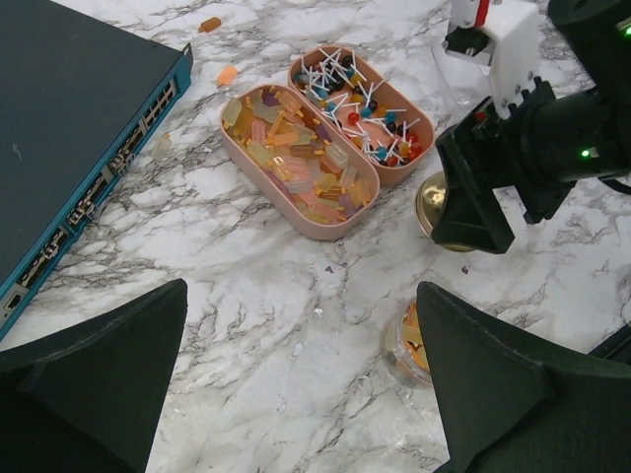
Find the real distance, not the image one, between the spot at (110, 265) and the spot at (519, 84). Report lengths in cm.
38.3 centimetres
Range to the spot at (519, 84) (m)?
0.261 metres
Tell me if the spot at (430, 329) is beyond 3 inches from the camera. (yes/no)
Yes
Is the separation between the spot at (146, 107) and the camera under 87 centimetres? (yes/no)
Yes
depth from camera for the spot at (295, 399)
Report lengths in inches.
13.9 inches
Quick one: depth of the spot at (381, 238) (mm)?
430 millimetres
